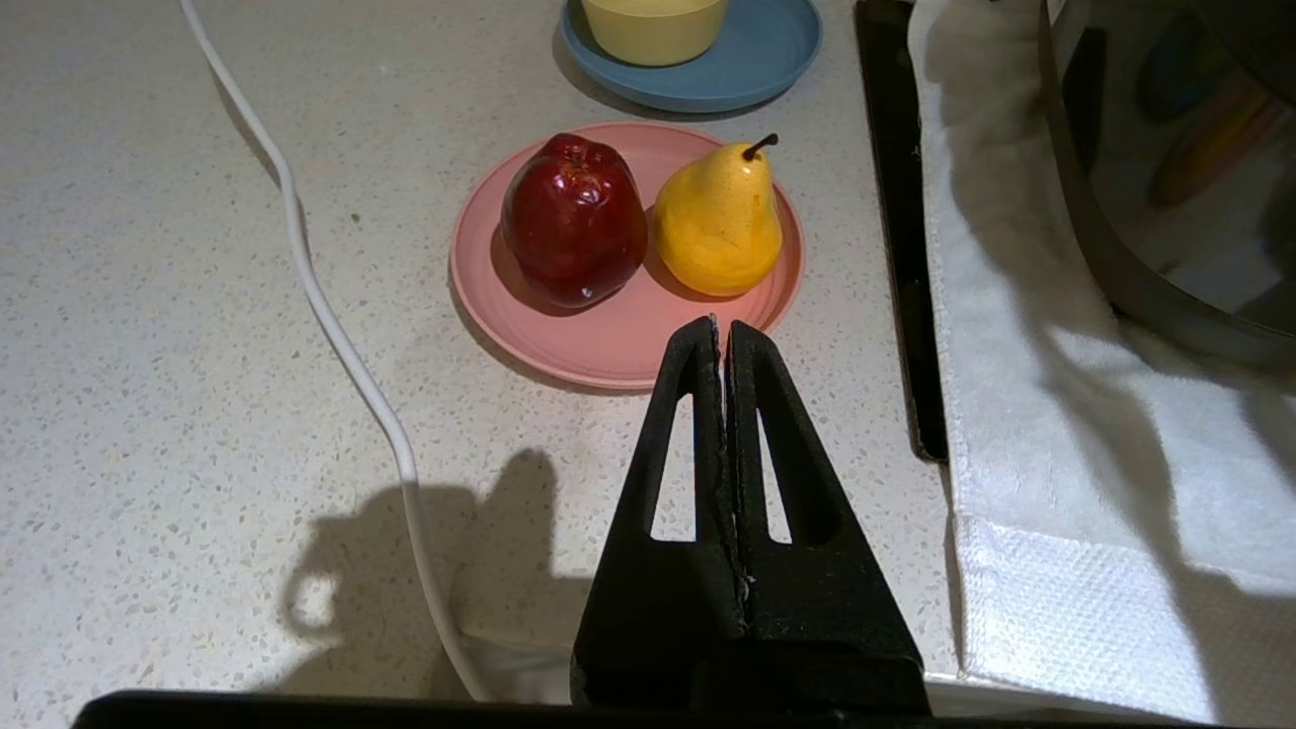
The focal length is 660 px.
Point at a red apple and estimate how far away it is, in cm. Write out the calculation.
Pixel: (573, 224)
Opposite edges: (537, 152), (615, 291)
Apparent size = √((615 - 537)² + (291 - 152)²) = 159 px
Physical size ≈ 7.9 cm
Depth = focal length · physical size / apparent size = 660 · 7.9 / 159 = 32.8 cm
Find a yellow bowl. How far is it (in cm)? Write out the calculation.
Pixel: (654, 31)
Opposite edges: (592, 32), (718, 32)
Apparent size = 718 - 592 = 126 px
Physical size ≈ 9.3 cm
Depth = focal length · physical size / apparent size = 660 · 9.3 / 126 = 48.7 cm
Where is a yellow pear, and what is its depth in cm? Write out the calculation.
Pixel: (717, 219)
Opposite edges: (714, 150), (721, 296)
Apparent size = √((721 - 714)² + (296 - 150)²) = 146 px
Physical size ≈ 7.9 cm
Depth = focal length · physical size / apparent size = 660 · 7.9 / 146 = 35.7 cm
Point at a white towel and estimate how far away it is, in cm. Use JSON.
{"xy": [1122, 457], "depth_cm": 33.2}
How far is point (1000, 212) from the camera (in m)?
0.422
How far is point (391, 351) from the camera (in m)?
0.358
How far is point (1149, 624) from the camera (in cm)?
29.2
